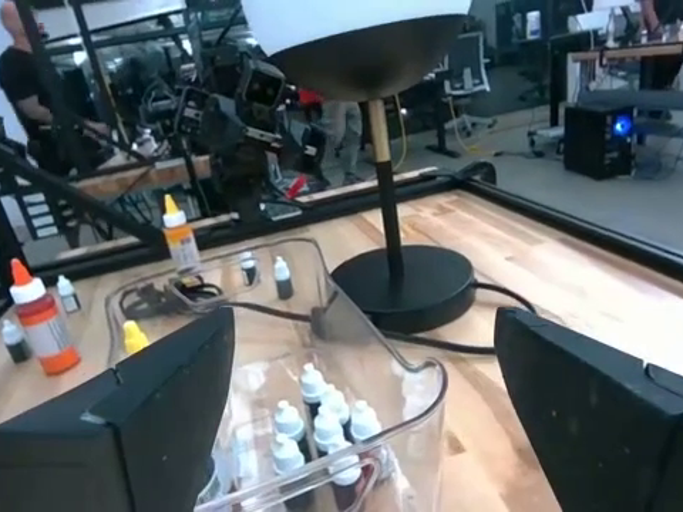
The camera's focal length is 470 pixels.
What sign is the orange-capped bottle at (39, 315)'s horizontal offset from centre if leftward counts as positive, positive or negative?
Positive.

A vertical line starts at the photo's centre and slides sideways. To reach a side edge without ever crossing the yellow bottle at (178, 229), which way should it slide, right or left?
Right.

To nest the yellow bottle at (178, 229) onto the orange-capped bottle at (39, 315), which horizontal direction must the yellow bottle at (178, 229) move as the camera sees it: left or right?
Left.

